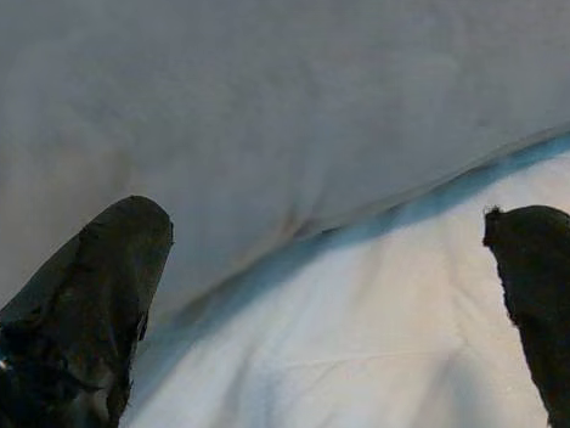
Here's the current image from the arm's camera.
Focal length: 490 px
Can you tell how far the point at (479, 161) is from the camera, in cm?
Maybe 25.0 cm.
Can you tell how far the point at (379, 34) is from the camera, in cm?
Maybe 19.8 cm.
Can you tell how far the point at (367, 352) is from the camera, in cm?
Maybe 22.0 cm.
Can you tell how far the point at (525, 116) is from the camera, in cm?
Maybe 23.8 cm.
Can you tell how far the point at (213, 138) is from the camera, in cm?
Maybe 20.0 cm.
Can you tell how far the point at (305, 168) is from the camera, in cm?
Maybe 21.6 cm.
